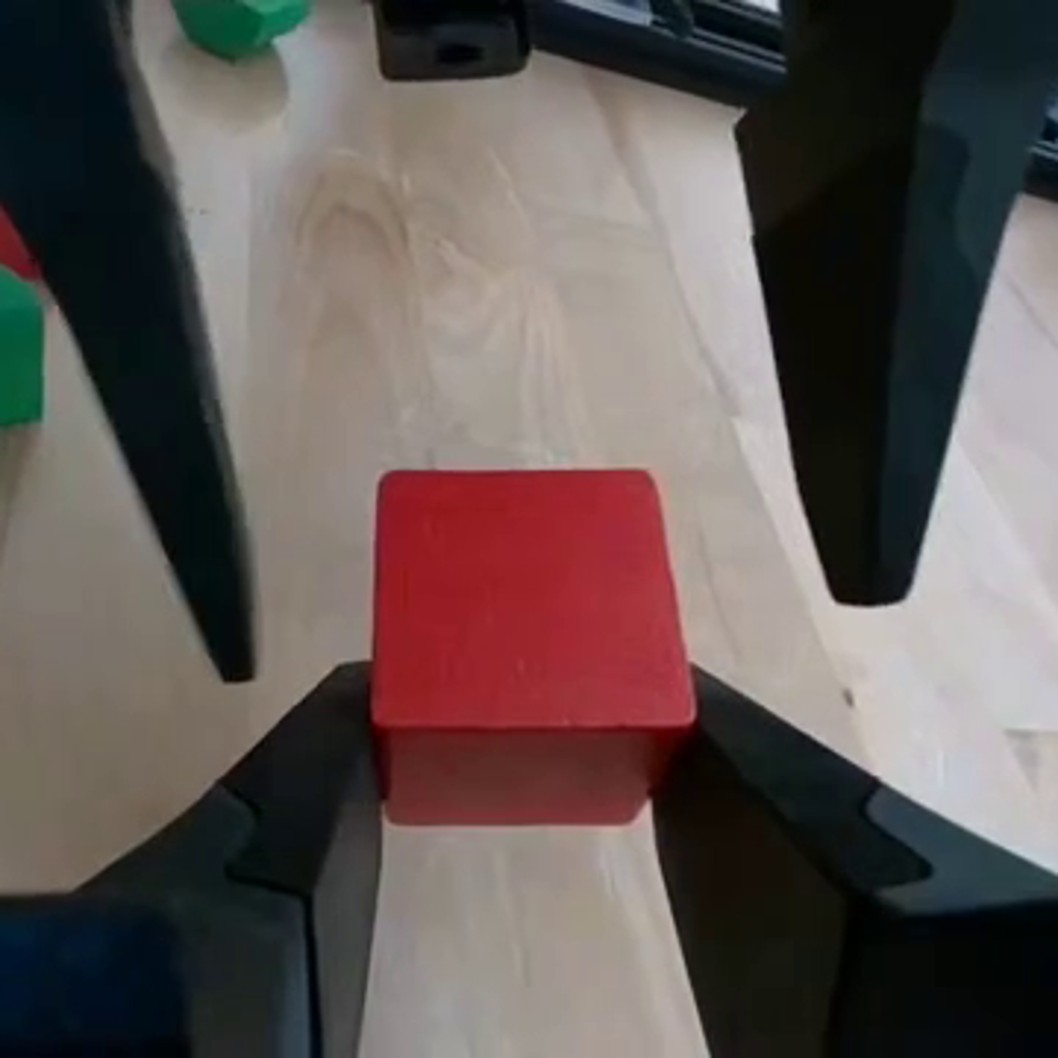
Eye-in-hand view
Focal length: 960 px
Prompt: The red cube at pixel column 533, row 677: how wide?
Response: 3.0 centimetres

